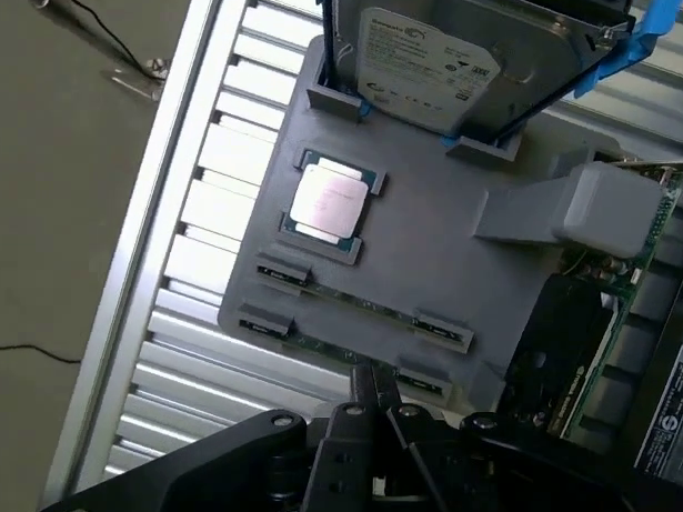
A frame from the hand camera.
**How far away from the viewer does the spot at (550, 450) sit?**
9cm

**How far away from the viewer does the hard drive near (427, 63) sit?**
19cm

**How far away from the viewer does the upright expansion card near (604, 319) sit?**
22cm

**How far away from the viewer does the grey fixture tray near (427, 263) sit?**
29cm

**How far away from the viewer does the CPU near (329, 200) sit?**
28cm

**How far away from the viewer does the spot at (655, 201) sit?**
15cm

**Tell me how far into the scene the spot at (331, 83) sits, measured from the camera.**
26cm

